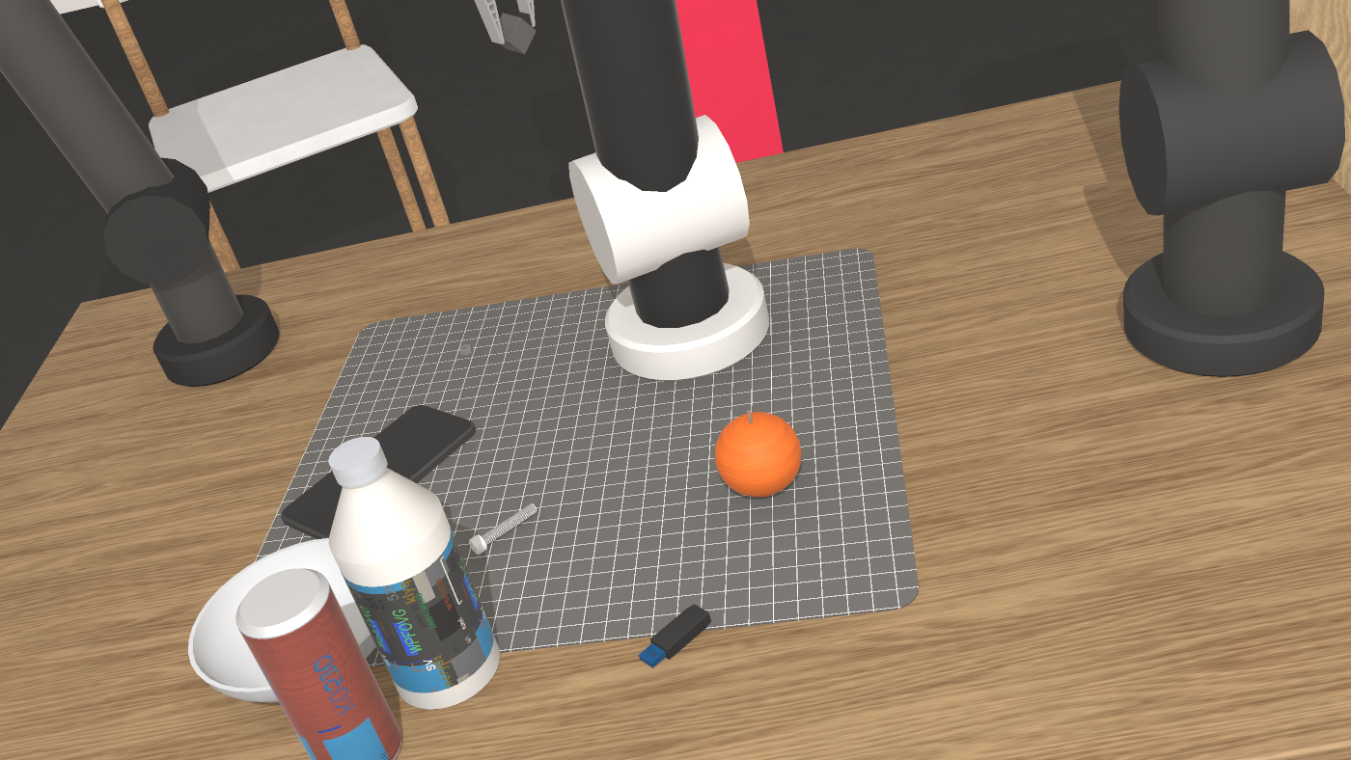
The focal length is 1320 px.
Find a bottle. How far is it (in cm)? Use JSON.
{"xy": [409, 581], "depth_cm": 76.4}
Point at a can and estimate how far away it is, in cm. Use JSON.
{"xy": [317, 667], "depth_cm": 73.0}
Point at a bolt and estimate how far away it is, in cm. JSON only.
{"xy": [502, 529], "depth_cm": 94.0}
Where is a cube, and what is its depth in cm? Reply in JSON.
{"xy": [516, 33], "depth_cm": 140.6}
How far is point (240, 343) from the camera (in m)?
1.206
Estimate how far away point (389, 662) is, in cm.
80.8
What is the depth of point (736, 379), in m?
1.045
